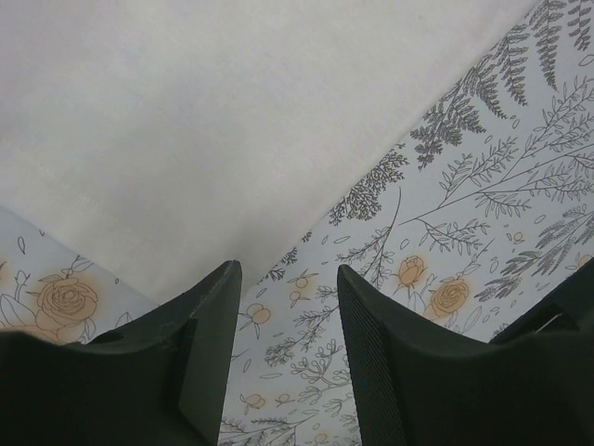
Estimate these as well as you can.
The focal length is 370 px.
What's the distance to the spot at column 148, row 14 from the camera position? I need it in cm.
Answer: ~13.9 cm
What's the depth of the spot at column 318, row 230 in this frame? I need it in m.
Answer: ~0.194 m
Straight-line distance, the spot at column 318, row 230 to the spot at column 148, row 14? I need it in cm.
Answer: ~12.2 cm
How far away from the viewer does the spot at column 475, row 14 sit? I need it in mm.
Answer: ~166 mm
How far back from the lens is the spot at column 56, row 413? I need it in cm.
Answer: ~4.0 cm
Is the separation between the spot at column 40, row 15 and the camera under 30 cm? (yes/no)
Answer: yes
